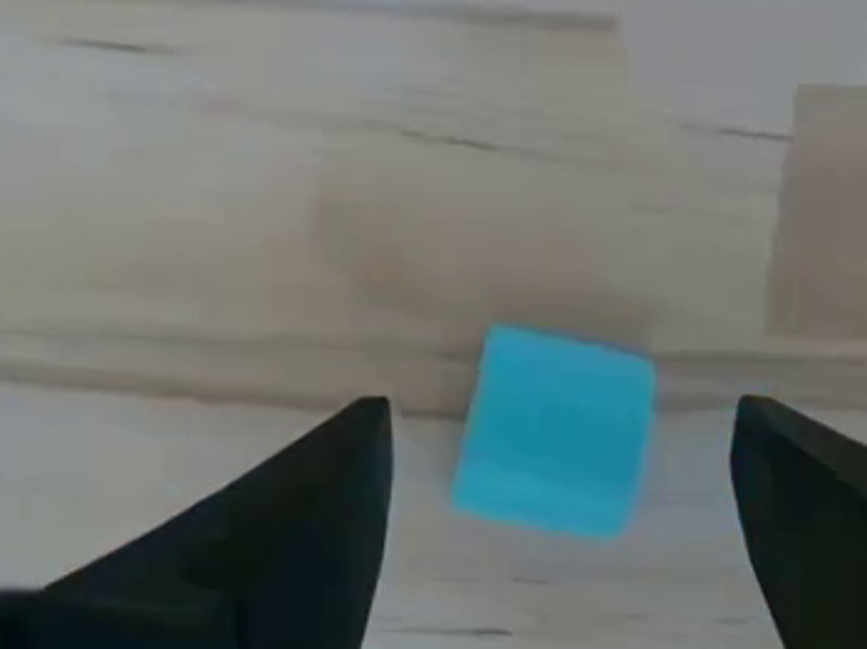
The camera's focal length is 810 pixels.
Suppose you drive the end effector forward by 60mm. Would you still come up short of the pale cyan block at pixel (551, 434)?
No.
